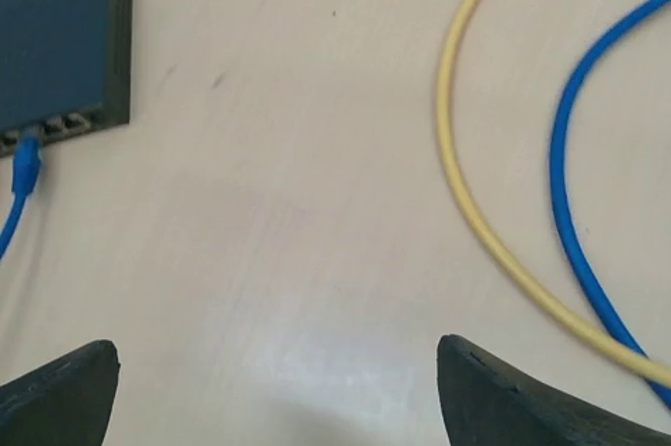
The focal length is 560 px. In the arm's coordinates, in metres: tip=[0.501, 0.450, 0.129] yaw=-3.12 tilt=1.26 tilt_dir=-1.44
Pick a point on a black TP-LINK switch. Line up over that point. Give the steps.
Black TP-LINK switch: at (31, 58)
Where the gripper would land: (352, 399)
Offset right in the picture ≈ -0.163 m
Offset up in the picture ≈ 0.192 m
Picture right, in the arm's axes = (cos(yaw), sin(yaw)) = (cos(-3.12), sin(-3.12)) = (-1.000, -0.022)
Picture up, in the arm's axes = (-sin(yaw), cos(yaw)) = (0.022, -1.000)
Move = offset right × picture right + offset up × picture up = -0.163 × (-1.000, -0.022) + 0.192 × (0.022, -1.000) = (0.167, -0.188) m
Goal = tip + move = (0.501, 0.450) + (0.167, -0.188) = (0.668, 0.262) m
Length of the move = √(0.167² + (-0.188)²) = 0.251 m
Lined up to begin with (within 0.02 m)? 0.251 ≥ 0.02, so no
